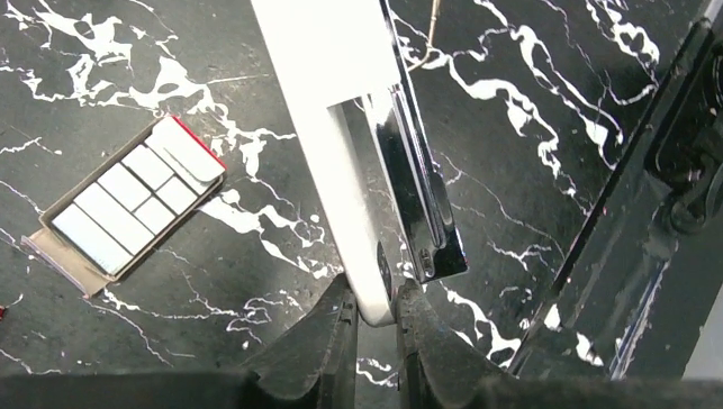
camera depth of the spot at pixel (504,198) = 291 millimeters.
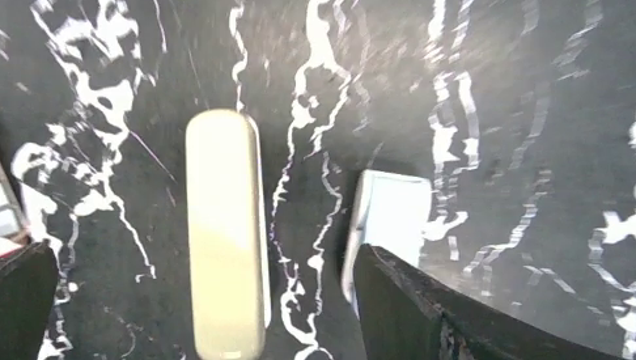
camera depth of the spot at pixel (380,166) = 269 millimeters.
